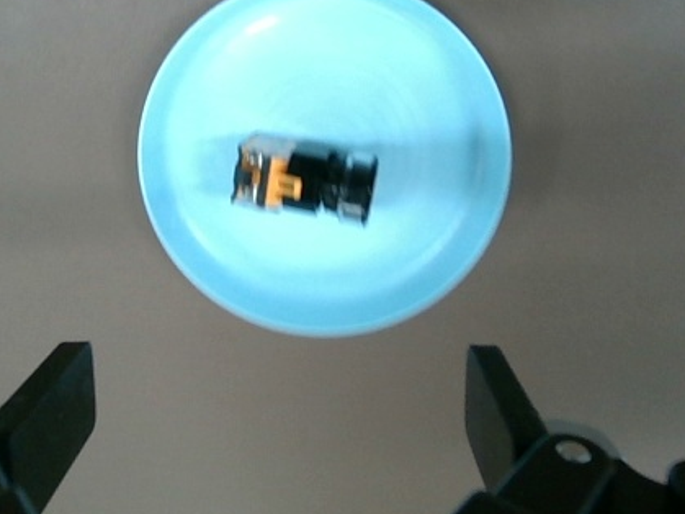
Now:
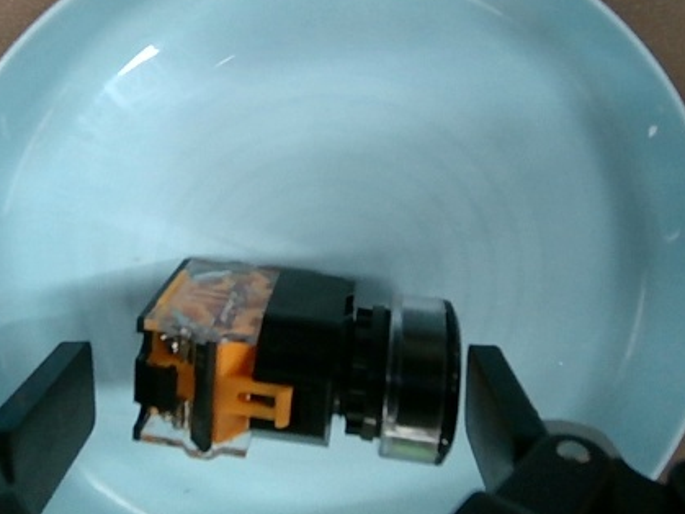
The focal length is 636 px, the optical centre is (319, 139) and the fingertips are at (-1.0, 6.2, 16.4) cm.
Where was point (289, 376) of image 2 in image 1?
[300, 174]
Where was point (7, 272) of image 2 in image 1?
[177, 131]
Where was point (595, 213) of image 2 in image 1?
[457, 127]
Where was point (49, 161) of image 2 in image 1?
[199, 79]
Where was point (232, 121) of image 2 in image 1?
[285, 67]
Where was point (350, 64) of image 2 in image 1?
[342, 45]
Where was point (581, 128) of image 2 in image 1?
[451, 86]
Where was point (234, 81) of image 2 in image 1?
[287, 48]
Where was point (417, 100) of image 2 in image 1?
[374, 65]
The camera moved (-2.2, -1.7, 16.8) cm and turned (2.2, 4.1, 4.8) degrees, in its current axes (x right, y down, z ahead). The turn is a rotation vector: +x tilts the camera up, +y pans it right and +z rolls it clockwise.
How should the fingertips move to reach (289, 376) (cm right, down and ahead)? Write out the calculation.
Match in image 1: (300, 174)
Lens distortion: small
Corrected for the turn = (300, 174) rotated by (-2.2, -4.1, -4.8) degrees = (258, 202)
Shift in y = 202 - 376 = -174 px
Pixels from centre = 202 - 139 = 63 px
Depth = (focal length · move down - pixels from centre · move ahead) / shift = (636 · (-1.7) - 63 · 16.8) / (-174) = (-1081.2 - 1058.4) / (-174) = -2139.6 / (-174) = 12.3 cm
Right of the camera = (x - centre x) · depth / focal length = (289 - 319) · 12.3 / 636 = -0.6 cm
Down from the camera = (y - centre y) · depth / focal length = (376 - 139) · 12.3 / 636 = 4.6 cm
Offset = (right, down, depth) - fingertips = (-0.6, 4.6, 12.3) - (-1.0, 6.2, 16.4) = (0.4, -1.6, -4.1) cm
Between the fingers? no
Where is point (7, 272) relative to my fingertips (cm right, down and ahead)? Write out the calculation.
Match in image 1: (177, 131)
Lens distortion: small
Corrected for the turn = (177, 131) rotated by (-2.2, -4.1, -4.8) degrees = (129, 170)
Shift in x = 129 - 7 = 122 px
Pixels from centre = 129 - 319 = -190 px
Depth = (focal length · move right - pixels from centre · move ahead) / shift = (636 · (-2.2) - (-190) · 16.8) / 122 = (-1399.2 - (-3192)) / 122 = 1792.8 / 122 = 14.7 cm
Right of the camera = (x - centre x) · depth / focal length = (7 - 319) · 14.7 / 636 = -7.2 cm
Down from the camera = (y - centre y) · depth / focal length = (272 - 139) · 14.7 / 636 = 3.1 cm
Offset = (right, down, depth) - fingertips = (-7.2, 3.1, 14.7) - (-1.0, 6.2, 16.4) = (-6.2, -3.1, -1.7) cm
Between the fingers? no
